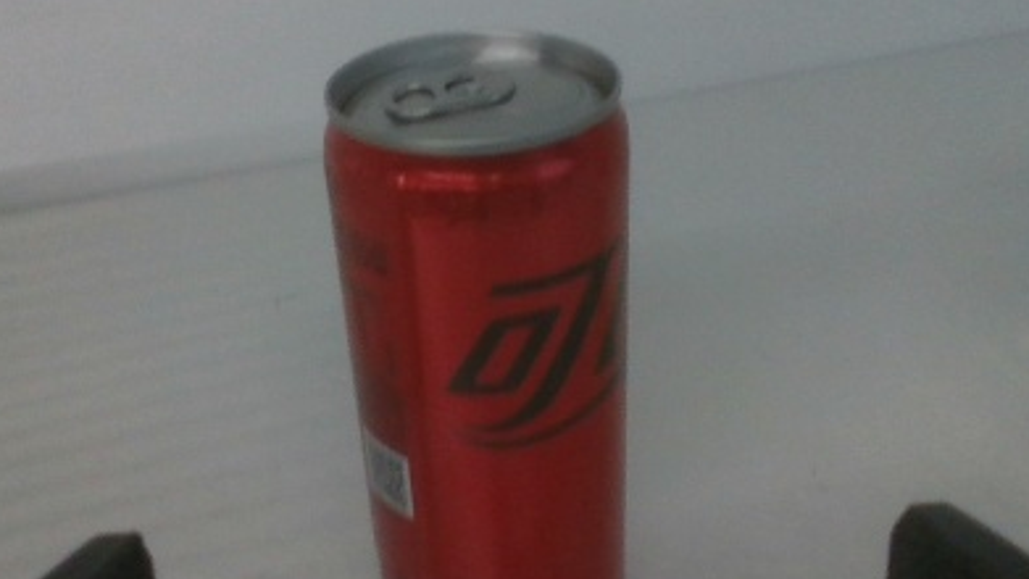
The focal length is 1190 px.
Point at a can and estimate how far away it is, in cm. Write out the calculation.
Position in the image: (480, 398)
Endpoints: (356, 384), (622, 384)
Size in pixels = 622 - 356 = 266 px
Physical size ≈ 5.1 cm
Distance = focal length · physical size / size in pixels = 1190 · 5.1 / 266 = 22.8 cm
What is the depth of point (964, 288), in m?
0.434
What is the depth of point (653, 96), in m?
0.611
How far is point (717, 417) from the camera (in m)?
0.375
